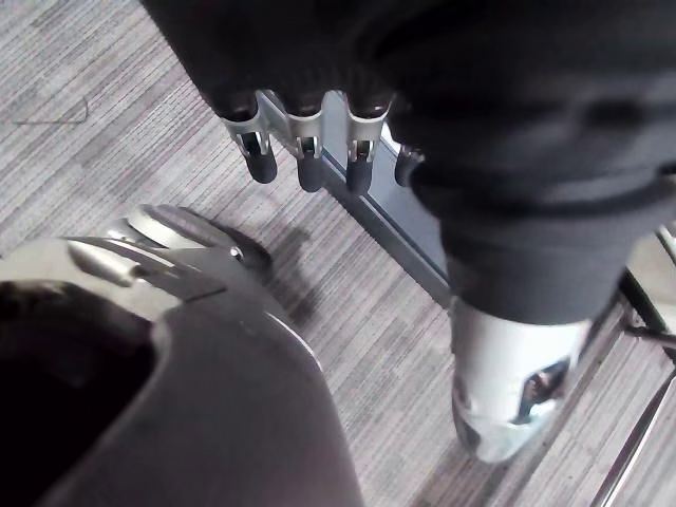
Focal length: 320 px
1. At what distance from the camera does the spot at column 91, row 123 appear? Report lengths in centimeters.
~47.9 centimeters
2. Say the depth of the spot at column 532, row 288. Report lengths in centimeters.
~7.3 centimeters
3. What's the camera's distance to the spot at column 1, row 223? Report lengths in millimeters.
~452 millimeters
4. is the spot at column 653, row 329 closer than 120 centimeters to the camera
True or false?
true
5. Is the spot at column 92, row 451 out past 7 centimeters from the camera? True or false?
true
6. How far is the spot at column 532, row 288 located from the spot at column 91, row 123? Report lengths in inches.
~24.6 inches
